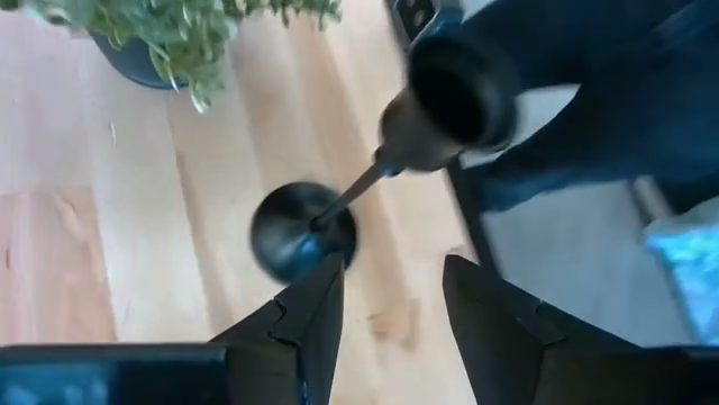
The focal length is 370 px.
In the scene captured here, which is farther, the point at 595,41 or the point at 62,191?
the point at 595,41

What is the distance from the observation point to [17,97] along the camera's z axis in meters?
0.207

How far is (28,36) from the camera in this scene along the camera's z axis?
0.217 meters

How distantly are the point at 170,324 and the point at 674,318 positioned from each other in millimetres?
2110

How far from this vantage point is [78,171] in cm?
20.9

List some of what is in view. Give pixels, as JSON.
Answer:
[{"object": "holder", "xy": [371, 169]}]

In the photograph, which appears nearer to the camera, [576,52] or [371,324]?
[371,324]

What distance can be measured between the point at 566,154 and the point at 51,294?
0.655m

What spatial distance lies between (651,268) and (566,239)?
53.9 centimetres

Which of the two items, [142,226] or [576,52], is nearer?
[142,226]

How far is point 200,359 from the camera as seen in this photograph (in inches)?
1.39

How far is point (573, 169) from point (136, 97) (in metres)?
0.615

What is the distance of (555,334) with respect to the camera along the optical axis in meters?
0.061

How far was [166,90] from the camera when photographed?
0.241 metres

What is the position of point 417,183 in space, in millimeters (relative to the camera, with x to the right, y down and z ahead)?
(45, -18, 302)

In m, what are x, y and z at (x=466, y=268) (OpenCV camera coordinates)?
(0.027, 0.016, 0.094)

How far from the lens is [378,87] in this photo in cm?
31.3

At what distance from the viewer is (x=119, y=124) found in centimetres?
22.4
